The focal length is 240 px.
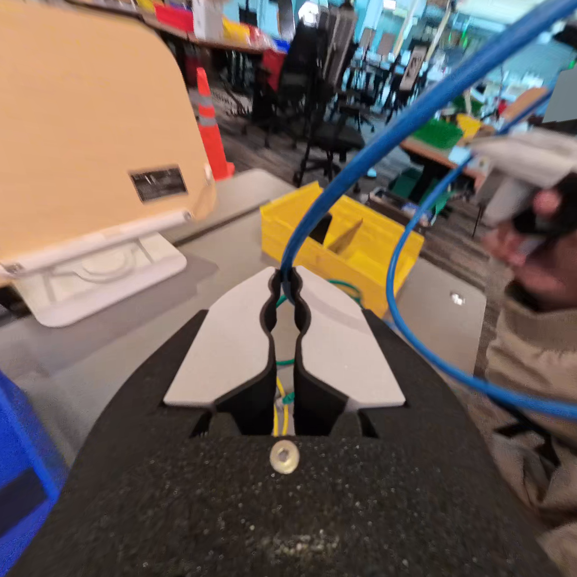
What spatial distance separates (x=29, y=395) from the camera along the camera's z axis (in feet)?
0.926

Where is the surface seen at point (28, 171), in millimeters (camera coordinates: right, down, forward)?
(-266, -120, 248)

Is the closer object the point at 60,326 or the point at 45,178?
the point at 45,178

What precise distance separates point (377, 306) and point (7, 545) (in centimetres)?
48.7

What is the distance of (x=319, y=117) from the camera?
1825 millimetres

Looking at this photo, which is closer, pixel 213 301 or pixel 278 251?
pixel 213 301

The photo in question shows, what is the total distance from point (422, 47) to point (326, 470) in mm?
3161

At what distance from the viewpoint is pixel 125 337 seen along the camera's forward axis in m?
0.349

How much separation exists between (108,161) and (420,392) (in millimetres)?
388

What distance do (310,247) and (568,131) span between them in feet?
1.373

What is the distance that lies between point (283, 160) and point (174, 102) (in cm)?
250.5

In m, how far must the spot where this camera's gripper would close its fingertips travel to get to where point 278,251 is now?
0.365

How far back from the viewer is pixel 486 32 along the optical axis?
4.171m

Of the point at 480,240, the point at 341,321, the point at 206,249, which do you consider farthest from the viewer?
the point at 480,240

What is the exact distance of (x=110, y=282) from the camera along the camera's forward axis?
400 millimetres

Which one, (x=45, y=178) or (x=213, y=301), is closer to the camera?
(x=45, y=178)

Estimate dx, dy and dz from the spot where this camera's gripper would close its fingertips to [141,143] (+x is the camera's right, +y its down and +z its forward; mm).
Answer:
(-190, -179, 172)

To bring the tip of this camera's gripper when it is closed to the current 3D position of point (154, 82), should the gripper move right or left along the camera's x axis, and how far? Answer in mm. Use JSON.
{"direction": "left", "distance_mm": 173}

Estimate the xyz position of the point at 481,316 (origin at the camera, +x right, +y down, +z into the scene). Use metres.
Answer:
(0.431, 0.063, 0.540)

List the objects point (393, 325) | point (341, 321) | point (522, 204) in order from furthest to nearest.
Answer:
1. point (393, 325)
2. point (522, 204)
3. point (341, 321)

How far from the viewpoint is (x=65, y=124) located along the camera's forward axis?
0.859 feet

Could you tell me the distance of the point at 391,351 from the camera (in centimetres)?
7.7

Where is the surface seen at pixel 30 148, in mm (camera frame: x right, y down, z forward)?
(-262, -143, 247)

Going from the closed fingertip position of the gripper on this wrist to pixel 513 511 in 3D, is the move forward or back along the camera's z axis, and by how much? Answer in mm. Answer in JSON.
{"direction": "back", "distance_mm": 97}

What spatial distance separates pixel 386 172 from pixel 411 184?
90.5cm

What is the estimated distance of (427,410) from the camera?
61 mm

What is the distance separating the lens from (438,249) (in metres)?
2.020
